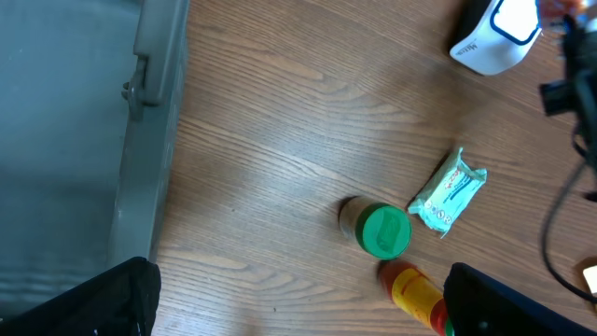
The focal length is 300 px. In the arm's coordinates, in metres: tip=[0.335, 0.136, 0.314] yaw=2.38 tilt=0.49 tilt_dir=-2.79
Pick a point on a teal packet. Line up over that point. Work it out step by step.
Teal packet: at (442, 200)
Spot straight below the gripper: (243, 187)
Error right in the image ≈ 0.285 m
Error up in the image ≈ -0.018 m
Image right, in the arm's axes = (cos(yaw), sin(yaw)) = (cos(2.38), sin(2.38)) = (-0.724, 0.690)
Image up, in the arm's axes = (-sin(yaw), cos(yaw)) = (-0.690, -0.724)
Move = error right × image right + error up × image up = 0.285 × (-0.724, 0.690) + (-0.018) × (-0.690, -0.724) = (-0.194, 0.210) m
New position = tip + move = (0.335, 0.136) + (-0.194, 0.210) = (0.141, 0.346) m
Length of the move = √((-0.194)² + 0.210²) = 0.286 m
Lined up before the move (within 0.02 m)? 0.286 ≥ 0.02, so no
